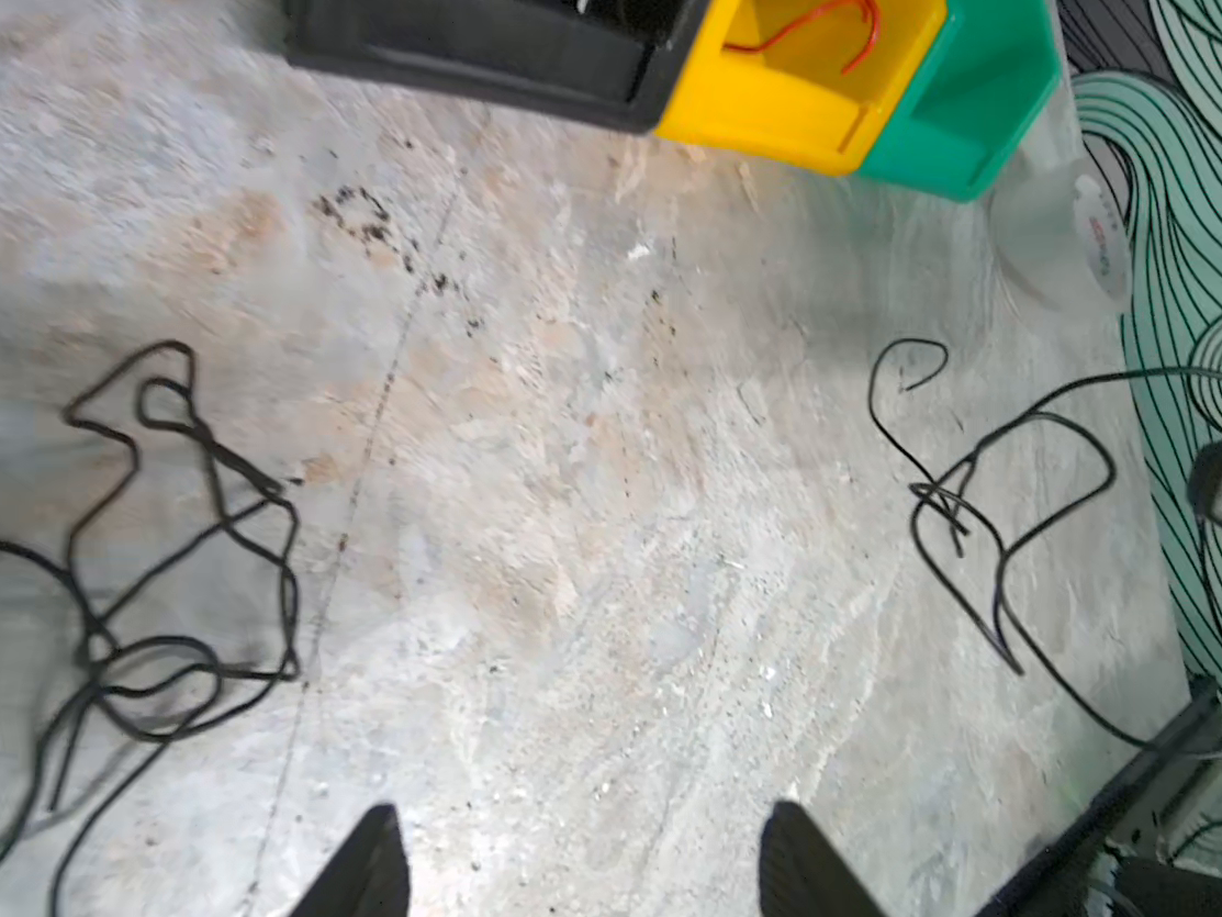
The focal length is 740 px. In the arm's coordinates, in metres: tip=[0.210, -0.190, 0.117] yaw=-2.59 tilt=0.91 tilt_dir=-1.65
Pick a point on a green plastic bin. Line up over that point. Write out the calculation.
Green plastic bin: at (988, 73)
Spot straight below the gripper: (296, 724)
Gap right in the picture ≈ 0.306 m
Gap up in the picture ≈ 0.271 m
Picture right, in the arm's axes = (cos(yaw), sin(yaw)) = (cos(-2.59), sin(-2.59)) = (-0.852, -0.524)
Picture up, in the arm's axes = (-sin(yaw), cos(yaw)) = (0.524, -0.852)
Move = gap right × picture right + gap up × picture up = 0.306 × (-0.852, -0.524) + 0.271 × (0.524, -0.852) = (-0.119, -0.391) m
New position = tip + move = (0.210, -0.190) + (-0.119, -0.391) = (0.091, -0.581) m
Distance to move = √((-0.119)² + (-0.391)²) = 0.409 m
Lined up before the move (within 0.02 m)? 0.409 ≥ 0.02, so no
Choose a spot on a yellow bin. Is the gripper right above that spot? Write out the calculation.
Yellow bin: at (791, 91)
Spot straight below the gripper: (296, 724)
Gap right in the picture ≈ 0.148 m
Gap up in the picture ≈ 0.198 m
Picture right, in the arm's axes = (cos(yaw), sin(yaw)) = (cos(-2.59), sin(-2.59)) = (-0.852, -0.524)
Picture up, in the arm's axes = (-sin(yaw), cos(yaw)) = (0.524, -0.852)
Move = gap right × picture right + gap up × picture up = 0.148 × (-0.852, -0.524) + 0.198 × (0.524, -0.852) = (-0.022, -0.246) m
New position = tip + move = (0.210, -0.190) + (-0.022, -0.246) = (0.188, -0.436) m
Distance to move = √((-0.022)² + (-0.246)²) = 0.247 m
Lined up (within 0.02 m)? 0.247 ≥ 0.02, so no
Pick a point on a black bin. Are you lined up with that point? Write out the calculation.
Black bin: at (571, 41)
Spot straight below the gripper: (296, 724)
Gap right in the picture ≈ 0.049 m
Gap up in the picture ≈ 0.174 m
Picture right, in the arm's axes = (cos(yaw), sin(yaw)) = (cos(-2.59), sin(-2.59)) = (-0.852, -0.524)
Picture up, in the arm's axes = (-sin(yaw), cos(yaw)) = (0.524, -0.852)
Move = gap right × picture right + gap up × picture up = 0.049 × (-0.852, -0.524) + 0.174 × (0.524, -0.852) = (0.049, -0.174) m
New position = tip + move = (0.210, -0.190) + (0.049, -0.174) = (0.259, -0.364) m
Distance to move = √(0.049² + (-0.174)²) = 0.181 m
Lined up (within 0.02 m)? 0.181 ≥ 0.02, so no
